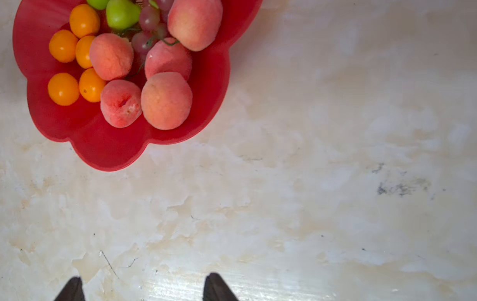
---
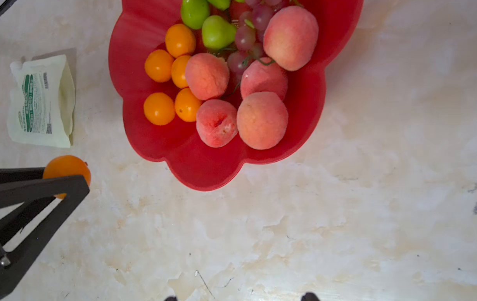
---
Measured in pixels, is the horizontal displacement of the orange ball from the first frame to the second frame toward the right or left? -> Right
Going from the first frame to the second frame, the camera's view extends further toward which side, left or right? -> Left
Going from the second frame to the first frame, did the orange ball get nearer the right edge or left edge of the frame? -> Left edge
